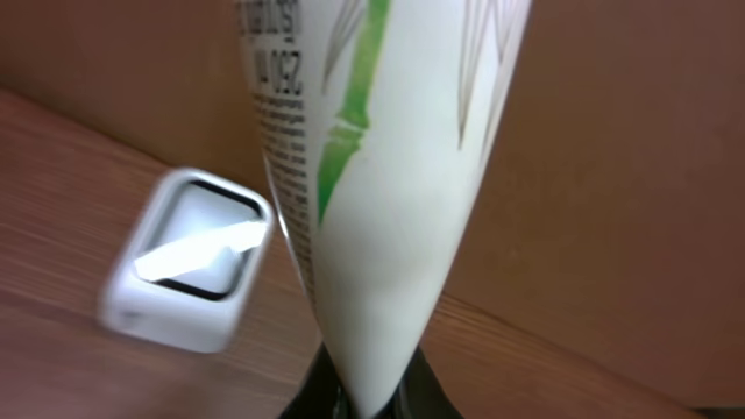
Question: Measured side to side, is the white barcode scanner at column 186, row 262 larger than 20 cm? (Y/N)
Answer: N

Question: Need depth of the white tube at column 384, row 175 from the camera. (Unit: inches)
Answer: 2.3 in

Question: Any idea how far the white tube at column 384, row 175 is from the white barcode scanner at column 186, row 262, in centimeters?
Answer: 28.4 cm

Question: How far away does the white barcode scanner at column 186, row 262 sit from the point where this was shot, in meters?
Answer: 0.297 m

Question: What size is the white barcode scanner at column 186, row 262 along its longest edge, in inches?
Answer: 5.8 in

